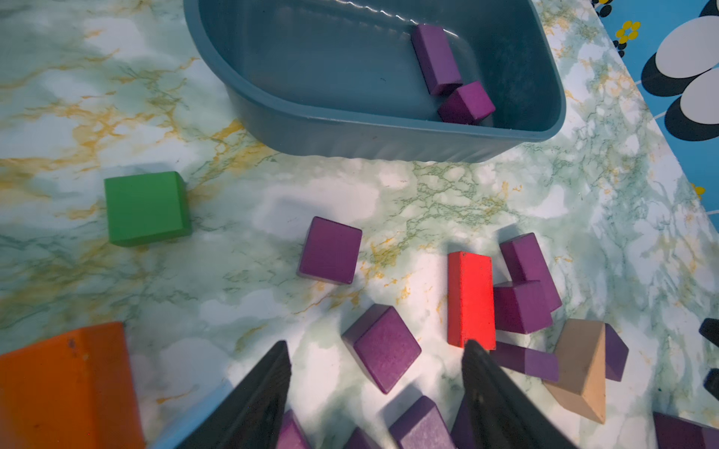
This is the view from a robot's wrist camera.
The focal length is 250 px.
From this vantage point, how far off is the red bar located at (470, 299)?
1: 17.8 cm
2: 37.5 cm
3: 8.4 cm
1

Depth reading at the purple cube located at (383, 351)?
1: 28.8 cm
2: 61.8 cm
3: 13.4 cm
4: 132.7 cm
3

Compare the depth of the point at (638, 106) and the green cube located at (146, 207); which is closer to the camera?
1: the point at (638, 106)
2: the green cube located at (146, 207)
2

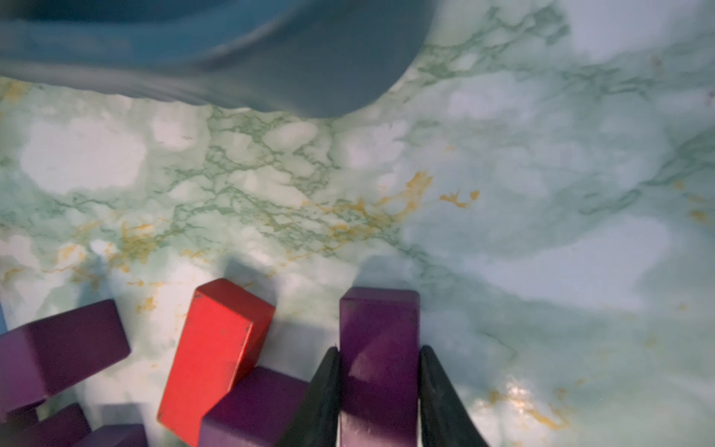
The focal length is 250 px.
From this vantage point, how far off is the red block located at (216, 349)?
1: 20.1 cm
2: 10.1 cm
2

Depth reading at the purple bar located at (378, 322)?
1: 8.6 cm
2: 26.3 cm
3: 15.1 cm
1

